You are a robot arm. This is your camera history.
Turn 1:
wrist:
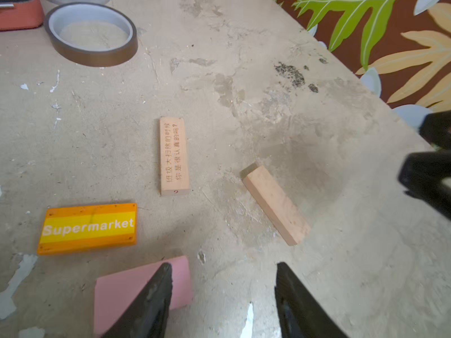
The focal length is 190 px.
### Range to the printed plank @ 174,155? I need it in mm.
Estimated at 178 millimetres.

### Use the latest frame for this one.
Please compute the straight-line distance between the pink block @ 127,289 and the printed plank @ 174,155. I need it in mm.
roughly 102 millimetres

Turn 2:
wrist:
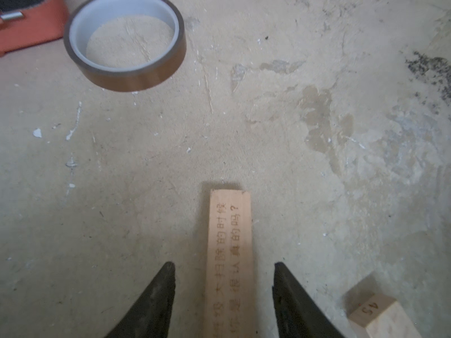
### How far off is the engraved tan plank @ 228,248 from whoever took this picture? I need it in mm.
It's about 105 millimetres away.

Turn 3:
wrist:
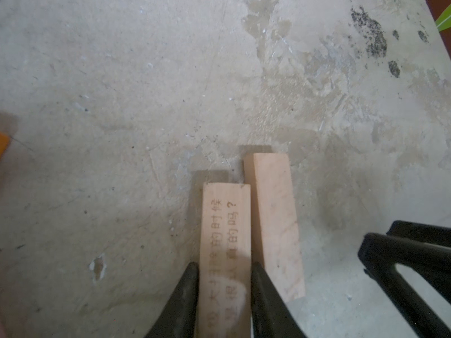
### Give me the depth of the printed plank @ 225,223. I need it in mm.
I'd say 93 millimetres.

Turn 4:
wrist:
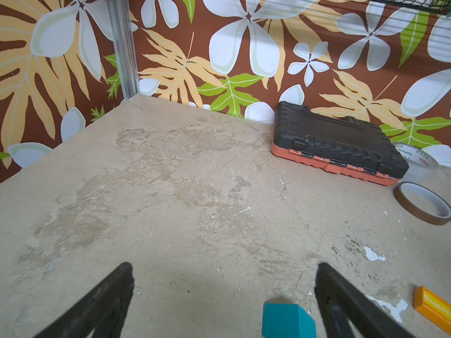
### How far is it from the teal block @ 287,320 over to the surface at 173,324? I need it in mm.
Just about 115 millimetres.

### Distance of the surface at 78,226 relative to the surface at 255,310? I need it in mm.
roughly 243 millimetres

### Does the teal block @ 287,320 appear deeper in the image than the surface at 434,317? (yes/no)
no

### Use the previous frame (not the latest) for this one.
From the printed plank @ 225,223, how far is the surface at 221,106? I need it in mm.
Best guess: 69 millimetres.

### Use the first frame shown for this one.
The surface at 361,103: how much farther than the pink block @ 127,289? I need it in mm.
The surface at 361,103 is farther by 213 millimetres.

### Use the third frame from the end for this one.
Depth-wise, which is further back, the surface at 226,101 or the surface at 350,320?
I think the surface at 226,101.

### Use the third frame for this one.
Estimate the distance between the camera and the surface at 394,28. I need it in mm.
Its depth is about 219 millimetres.

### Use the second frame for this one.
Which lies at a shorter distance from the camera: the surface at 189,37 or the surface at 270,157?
I'd say the surface at 270,157.

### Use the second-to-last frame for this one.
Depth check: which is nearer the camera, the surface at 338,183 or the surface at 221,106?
Looks like the surface at 221,106.

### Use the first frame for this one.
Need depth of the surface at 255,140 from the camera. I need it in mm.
Roughly 231 millimetres from the viewpoint.

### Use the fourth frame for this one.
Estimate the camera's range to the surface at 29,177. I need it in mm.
295 millimetres.

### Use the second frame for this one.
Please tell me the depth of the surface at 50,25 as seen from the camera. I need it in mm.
The camera is 145 millimetres from the surface at 50,25.

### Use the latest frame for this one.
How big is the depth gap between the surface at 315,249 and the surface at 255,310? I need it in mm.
The gap is 64 millimetres.

